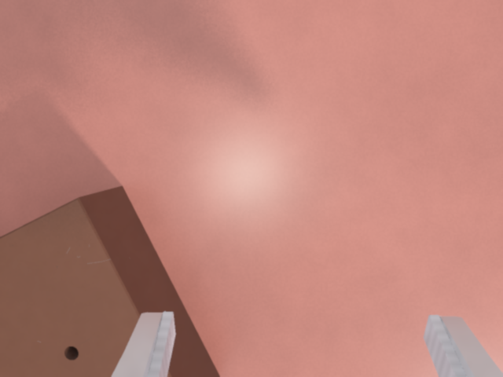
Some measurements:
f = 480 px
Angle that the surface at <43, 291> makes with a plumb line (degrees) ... 90
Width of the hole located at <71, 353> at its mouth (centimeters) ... 0.4
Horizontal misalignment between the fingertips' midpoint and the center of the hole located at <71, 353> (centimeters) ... 7.1
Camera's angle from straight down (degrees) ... 6
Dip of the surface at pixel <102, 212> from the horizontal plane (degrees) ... 90
